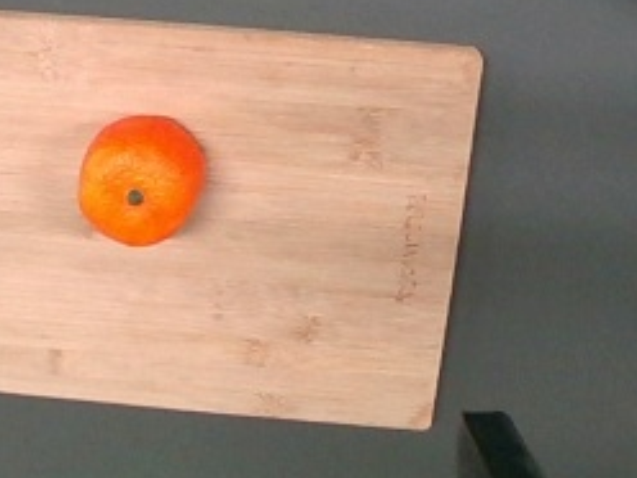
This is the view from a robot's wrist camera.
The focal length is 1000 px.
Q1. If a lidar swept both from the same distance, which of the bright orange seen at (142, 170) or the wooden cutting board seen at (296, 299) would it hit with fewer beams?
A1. The bright orange.

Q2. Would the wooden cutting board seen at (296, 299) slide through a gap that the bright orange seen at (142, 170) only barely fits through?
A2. No.

